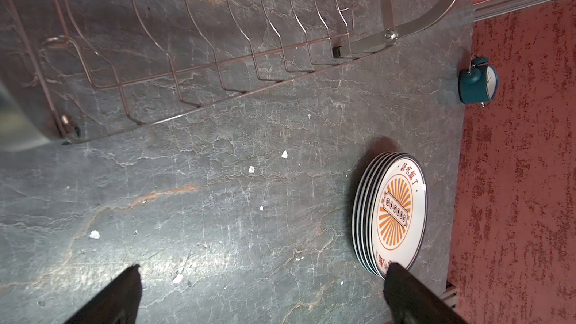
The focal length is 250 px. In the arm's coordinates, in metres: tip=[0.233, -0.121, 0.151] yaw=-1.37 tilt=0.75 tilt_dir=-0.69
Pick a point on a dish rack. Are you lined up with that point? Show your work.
Dish rack: at (179, 16)
Where the gripper would land if it went straight down: (161, 199)
Gap right in the image ≈ 0.017 m
Gap up in the image ≈ 0.147 m
Image right, in the arm's axes = (cos(yaw), sin(yaw)) = (cos(-1.37), sin(-1.37)) = (0.199, -0.980)
Image up, in the arm's axes = (-sin(yaw), cos(yaw)) = (0.980, 0.199)
Move = gap right * image right + gap up * image up = 0.017 * (0.199, -0.980) + 0.147 * (0.980, 0.199) = (0.147, 0.013) m
Goal = tip + move = (0.233, -0.121) + (0.147, 0.013) = (0.380, -0.108) m
Distance to move = sqrt(0.147^2 + 0.013^2) = 0.148 m
Lined up (within 0.02 m)? 0.148 >= 0.02, so no
